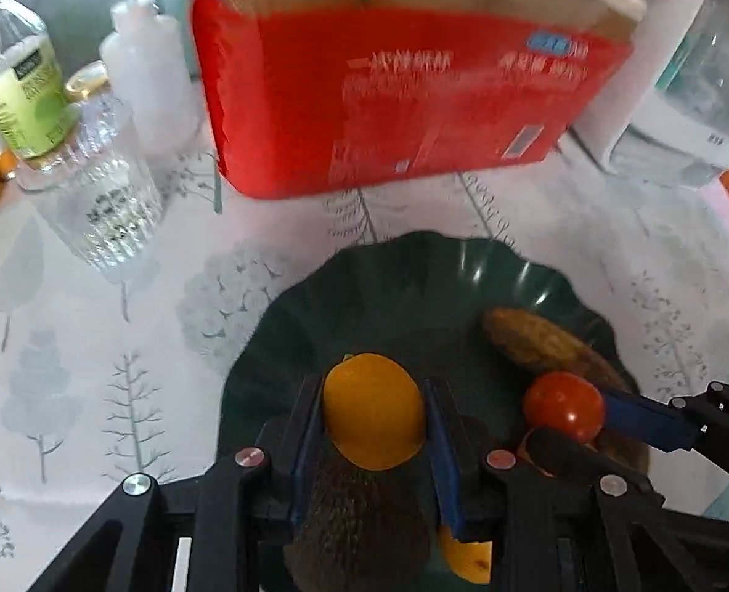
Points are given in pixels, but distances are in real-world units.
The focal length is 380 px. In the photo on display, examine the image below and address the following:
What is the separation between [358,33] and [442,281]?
0.142 m

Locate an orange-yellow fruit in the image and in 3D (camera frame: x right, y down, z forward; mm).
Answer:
(374, 407), at (3, 31, 104)

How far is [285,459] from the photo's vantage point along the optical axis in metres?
0.081

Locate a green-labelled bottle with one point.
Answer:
(22, 78)

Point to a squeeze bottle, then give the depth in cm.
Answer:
(155, 58), 19.0 cm

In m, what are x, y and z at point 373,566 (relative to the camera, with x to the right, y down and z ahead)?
(0.003, 0.098, 0.111)

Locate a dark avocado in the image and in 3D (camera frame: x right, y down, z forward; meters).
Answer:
(359, 539), at (-0.002, 0.087, 0.115)

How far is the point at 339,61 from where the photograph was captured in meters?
0.147

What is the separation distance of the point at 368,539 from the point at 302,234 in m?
0.183

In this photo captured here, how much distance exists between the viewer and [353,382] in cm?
10.7

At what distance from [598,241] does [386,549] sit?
11.05 inches

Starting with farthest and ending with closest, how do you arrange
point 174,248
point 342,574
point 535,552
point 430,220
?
point 430,220
point 174,248
point 342,574
point 535,552

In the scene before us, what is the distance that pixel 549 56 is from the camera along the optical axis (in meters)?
0.171

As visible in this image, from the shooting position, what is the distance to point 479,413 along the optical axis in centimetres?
19.4

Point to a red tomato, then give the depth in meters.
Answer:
(562, 407), 0.130 meters

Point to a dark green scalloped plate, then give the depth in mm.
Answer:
(432,268), 218 mm

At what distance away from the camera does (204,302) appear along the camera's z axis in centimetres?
21.2

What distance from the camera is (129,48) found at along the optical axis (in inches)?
6.88

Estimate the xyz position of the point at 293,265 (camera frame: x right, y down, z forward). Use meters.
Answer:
(-0.044, -0.018, 0.230)

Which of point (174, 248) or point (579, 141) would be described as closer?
point (174, 248)

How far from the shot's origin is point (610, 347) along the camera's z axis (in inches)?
7.98

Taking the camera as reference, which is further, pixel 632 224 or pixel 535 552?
pixel 632 224

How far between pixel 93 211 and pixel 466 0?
0.232 m
